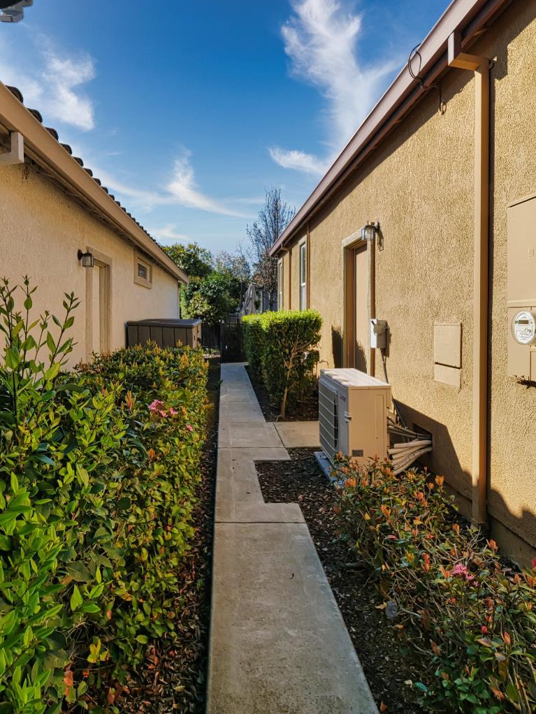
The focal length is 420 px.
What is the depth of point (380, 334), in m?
4.225
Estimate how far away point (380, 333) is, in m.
4.225
